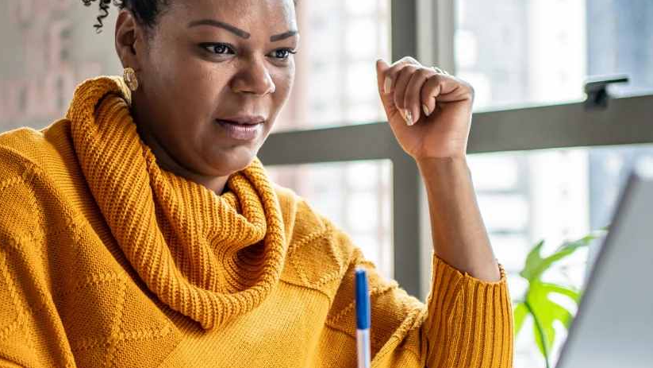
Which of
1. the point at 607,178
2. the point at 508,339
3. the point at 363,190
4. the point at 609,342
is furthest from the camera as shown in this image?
the point at 363,190

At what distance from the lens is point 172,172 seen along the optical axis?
1.39 meters

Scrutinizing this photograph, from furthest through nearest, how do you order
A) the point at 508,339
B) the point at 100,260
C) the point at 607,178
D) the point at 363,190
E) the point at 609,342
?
1. the point at 363,190
2. the point at 607,178
3. the point at 508,339
4. the point at 100,260
5. the point at 609,342

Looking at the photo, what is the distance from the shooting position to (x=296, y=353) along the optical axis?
4.43 feet

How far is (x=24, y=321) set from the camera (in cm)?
110

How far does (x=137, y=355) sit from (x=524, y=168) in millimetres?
1112

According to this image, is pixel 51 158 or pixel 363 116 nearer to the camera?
pixel 51 158

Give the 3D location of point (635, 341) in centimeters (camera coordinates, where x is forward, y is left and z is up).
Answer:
(69, -19, -10)

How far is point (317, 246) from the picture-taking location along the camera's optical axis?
146cm

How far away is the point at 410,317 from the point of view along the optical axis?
1453mm

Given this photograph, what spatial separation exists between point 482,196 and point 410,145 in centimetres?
77

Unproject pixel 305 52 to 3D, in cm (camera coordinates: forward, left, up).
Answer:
(263, 5, 32)

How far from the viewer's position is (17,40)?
3096 mm

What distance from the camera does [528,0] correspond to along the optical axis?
2108 millimetres

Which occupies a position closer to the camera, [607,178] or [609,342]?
[609,342]

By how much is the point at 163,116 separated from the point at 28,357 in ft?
1.25

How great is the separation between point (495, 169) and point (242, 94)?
938mm

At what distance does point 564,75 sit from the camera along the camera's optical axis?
6.70ft

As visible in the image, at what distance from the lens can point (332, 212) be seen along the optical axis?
2579 millimetres

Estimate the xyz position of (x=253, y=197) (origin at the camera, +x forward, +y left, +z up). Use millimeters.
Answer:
(1397, 95, -17)

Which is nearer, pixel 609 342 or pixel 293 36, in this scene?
pixel 609 342

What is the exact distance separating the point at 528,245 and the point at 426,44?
1.46 ft

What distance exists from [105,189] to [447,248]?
0.46m
